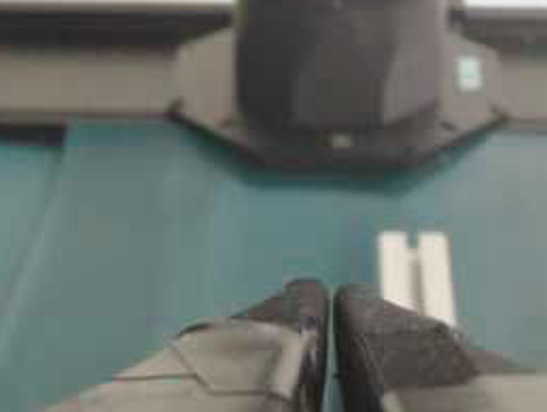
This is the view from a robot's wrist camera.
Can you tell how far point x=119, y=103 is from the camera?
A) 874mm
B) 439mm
A
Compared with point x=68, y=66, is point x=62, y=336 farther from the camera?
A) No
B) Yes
A
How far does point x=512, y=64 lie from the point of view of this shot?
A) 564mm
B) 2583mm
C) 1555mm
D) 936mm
D
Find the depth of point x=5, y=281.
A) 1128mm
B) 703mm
B
